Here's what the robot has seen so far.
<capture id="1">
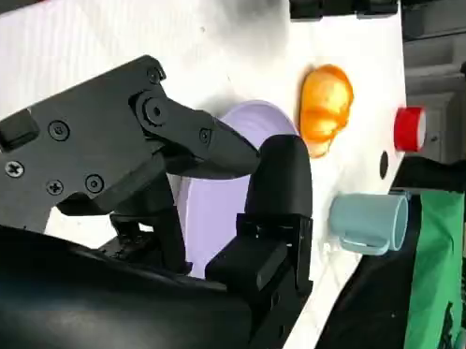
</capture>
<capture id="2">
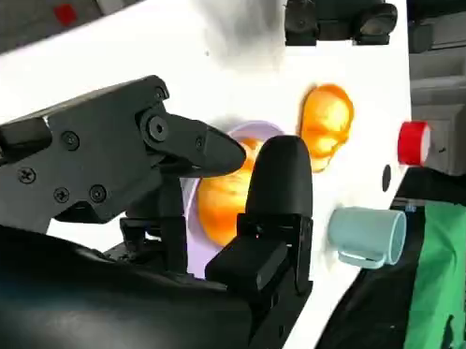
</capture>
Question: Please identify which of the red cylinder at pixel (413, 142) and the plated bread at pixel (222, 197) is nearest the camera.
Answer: the plated bread

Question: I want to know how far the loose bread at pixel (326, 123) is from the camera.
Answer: 16.7 inches

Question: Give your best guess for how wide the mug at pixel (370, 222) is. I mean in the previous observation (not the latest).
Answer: 4.4 inches

